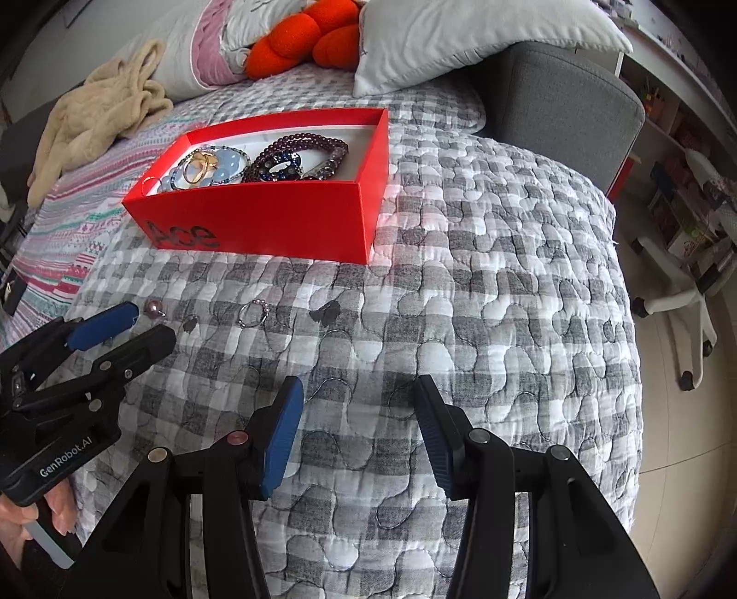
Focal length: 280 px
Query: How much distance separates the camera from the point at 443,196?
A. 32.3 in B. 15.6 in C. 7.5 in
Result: C
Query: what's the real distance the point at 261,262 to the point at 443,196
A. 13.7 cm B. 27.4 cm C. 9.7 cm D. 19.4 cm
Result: A
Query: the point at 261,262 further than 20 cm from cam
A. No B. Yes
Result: A
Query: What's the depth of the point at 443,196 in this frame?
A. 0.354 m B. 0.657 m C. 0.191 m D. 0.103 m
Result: C
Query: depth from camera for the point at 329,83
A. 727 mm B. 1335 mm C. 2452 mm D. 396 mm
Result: D
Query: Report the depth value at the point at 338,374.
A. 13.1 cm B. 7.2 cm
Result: A
